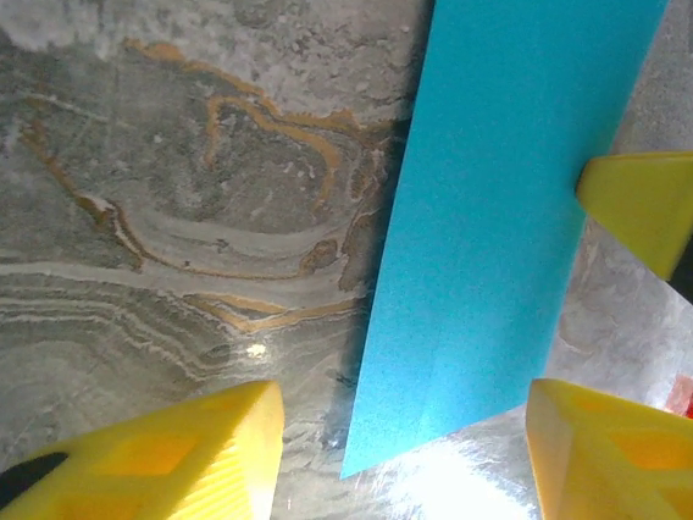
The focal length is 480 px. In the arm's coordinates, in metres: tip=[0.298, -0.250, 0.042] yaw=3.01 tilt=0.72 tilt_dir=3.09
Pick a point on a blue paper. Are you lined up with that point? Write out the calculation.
Blue paper: pixel (545, 20)
Where the gripper would land if it went straight down: (324, 343)
Offset right in the picture ≈ 0.070 m
Offset up in the picture ≈ 0.070 m
Picture right, in the arm's axes = (cos(yaw), sin(yaw)) = (cos(3.01), sin(3.01)) = (-0.991, 0.131)
Picture up, in the arm's axes = (-sin(yaw), cos(yaw)) = (-0.131, -0.991)
Move = offset right · picture right + offset up · picture up = 0.070 · (-0.991, 0.131) + 0.070 · (-0.131, -0.991) = (-0.079, -0.060) m
Goal = tip + move = (0.298, -0.250) + (-0.079, -0.060) = (0.219, -0.310) m
Length of the move = √((-0.079)² + (-0.060)²) = 0.099 m
Lined up (within 0.02 m)? 0.099 ≥ 0.02, so no
